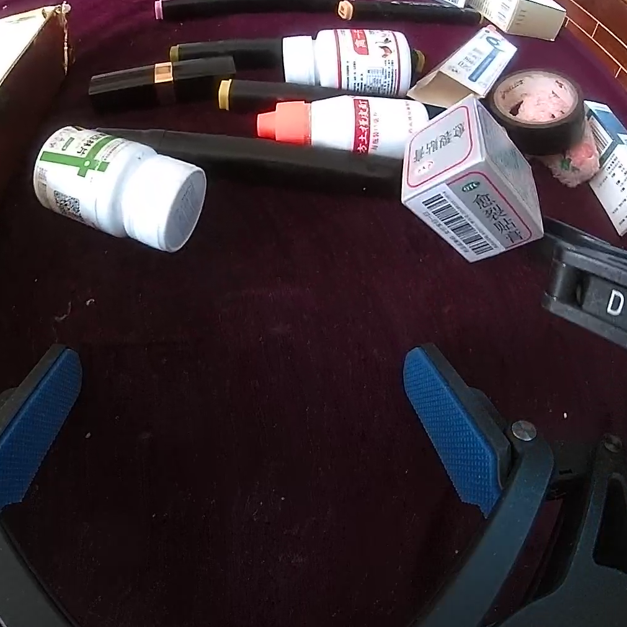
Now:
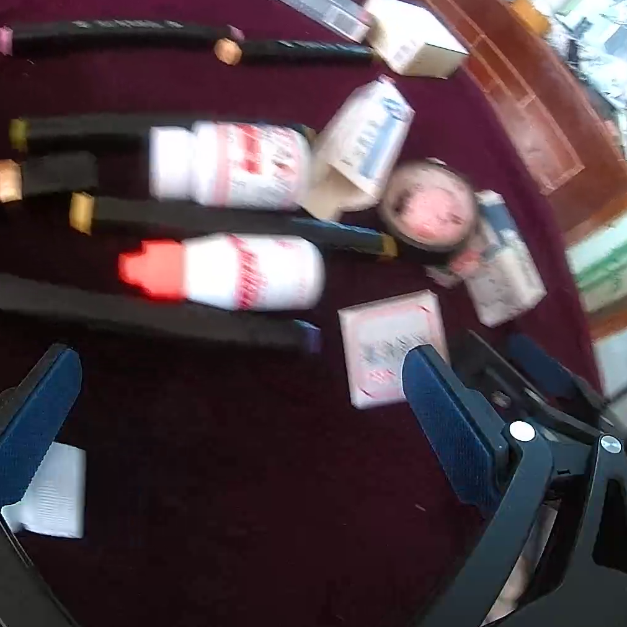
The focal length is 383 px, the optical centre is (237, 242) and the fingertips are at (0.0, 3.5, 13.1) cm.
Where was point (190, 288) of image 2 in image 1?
[312, 135]
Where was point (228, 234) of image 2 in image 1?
[346, 95]
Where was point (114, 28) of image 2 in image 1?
out of view
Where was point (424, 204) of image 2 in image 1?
[529, 97]
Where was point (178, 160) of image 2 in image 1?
[303, 57]
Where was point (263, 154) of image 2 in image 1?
[369, 41]
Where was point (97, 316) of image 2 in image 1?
[235, 155]
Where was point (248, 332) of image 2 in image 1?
[366, 166]
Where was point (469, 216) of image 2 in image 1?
[575, 105]
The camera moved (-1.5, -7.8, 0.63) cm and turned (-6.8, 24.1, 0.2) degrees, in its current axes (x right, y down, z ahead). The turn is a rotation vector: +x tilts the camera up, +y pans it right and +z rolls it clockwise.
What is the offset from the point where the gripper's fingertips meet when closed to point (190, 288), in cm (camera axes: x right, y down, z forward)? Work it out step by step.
Match in image 1: (312, 135)
Lens distortion: small
With the camera's turn undone = (312, 135) rotated by (6.8, -24.1, -0.2) degrees = (147, 82)
Disparity in y = 82 - 288 = -206 px
Pixels from centre = 82 - 242 = -160 px
Depth = (focal length · move down - pixels from centre · move ahead) / disparity = (383 · (-7.8) - (-160) · 0.63) / (-206) = (-2987.4 - (-100.8)) / (-206) = -2886.6 / (-206) = 14.0 cm
Right of the camera = (x - centre x) · depth / focal length = (190 - 237) · 14.0 / 383 = -1.7 cm
Down from the camera = (y - centre y) · depth / focal length = (288 - 242) · 14.0 / 383 = 1.7 cm
Offset = (right, down, depth) - fingertips = (-1.7, 1.7, 14.0) - (0.0, 3.5, 13.1) = (-1.7, -1.8, 0.9) cm
Between the fingers? maybe
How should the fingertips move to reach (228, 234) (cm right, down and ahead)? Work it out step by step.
Match in image 1: (346, 95)
Lens distortion: significant, but it mostly cancels in the depth
With the camera's turn undone = (346, 95) rotated by (6.8, -24.1, -0.2) degrees = (182, 45)
Disparity in y = 45 - 234 = -189 px
Pixels from centre = 45 - 242 = -197 px
Depth = (focal length · move down - pixels from centre · move ahead) / disparity = (383 · (-7.8) - (-197) · 0.63) / (-189) = (-2987.4 - (-124.11)) / (-189) = -2863.29 / (-189) = 15.1 cm
Right of the camera = (x - centre x) · depth / focal length = (228 - 237) · 15.1 / 383 = -0.4 cm
Down from the camera = (y - centre y) · depth / focal length = (234 - 242) · 15.1 / 383 = -0.3 cm
Offset = (right, down, depth) - fingertips = (-0.4, -0.3, 15.1) - (0.0, 3.5, 13.1) = (-0.4, -3.8, 2.0) cm
Between the fingers? no
